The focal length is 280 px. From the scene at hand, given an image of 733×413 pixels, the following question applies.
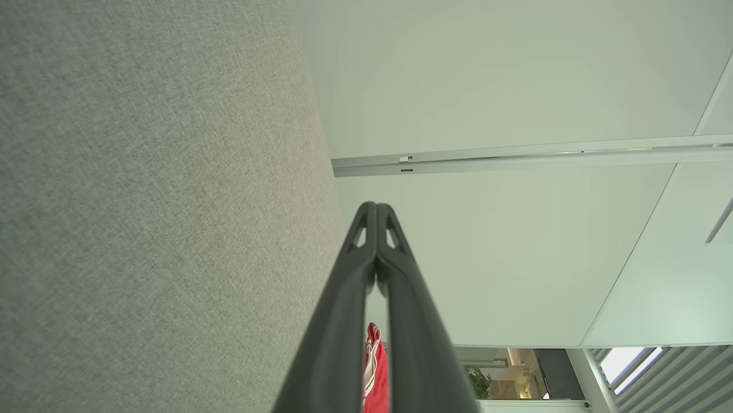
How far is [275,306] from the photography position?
0.24m

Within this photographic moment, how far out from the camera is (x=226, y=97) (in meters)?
0.19

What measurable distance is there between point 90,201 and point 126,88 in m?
0.05

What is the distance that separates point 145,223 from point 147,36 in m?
0.09

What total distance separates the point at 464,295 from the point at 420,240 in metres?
0.30

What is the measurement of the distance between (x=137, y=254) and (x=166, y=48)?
106 millimetres

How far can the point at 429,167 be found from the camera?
777 mm

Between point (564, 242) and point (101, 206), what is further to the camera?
point (564, 242)

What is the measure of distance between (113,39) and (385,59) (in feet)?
1.93

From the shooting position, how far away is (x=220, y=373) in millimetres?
179

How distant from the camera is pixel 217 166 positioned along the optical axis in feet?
0.59

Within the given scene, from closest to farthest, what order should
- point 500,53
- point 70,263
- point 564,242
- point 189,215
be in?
1. point 70,263
2. point 189,215
3. point 500,53
4. point 564,242

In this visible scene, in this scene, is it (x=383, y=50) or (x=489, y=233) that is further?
(x=489, y=233)

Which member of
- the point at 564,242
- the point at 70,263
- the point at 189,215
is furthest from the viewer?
the point at 564,242

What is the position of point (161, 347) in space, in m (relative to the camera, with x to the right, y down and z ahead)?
(-0.106, 0.076, 0.140)

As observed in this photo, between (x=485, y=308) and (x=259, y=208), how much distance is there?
1.05 m

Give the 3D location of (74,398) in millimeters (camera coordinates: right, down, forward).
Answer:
(-118, 80, 103)

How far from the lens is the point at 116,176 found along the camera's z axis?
11.9 centimetres

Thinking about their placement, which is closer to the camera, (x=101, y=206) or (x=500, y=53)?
(x=101, y=206)

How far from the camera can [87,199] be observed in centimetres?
10.8

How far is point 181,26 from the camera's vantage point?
0.15 meters

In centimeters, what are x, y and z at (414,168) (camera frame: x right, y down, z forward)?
(13.0, -8.5, 78.3)

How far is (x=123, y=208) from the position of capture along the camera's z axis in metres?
0.12
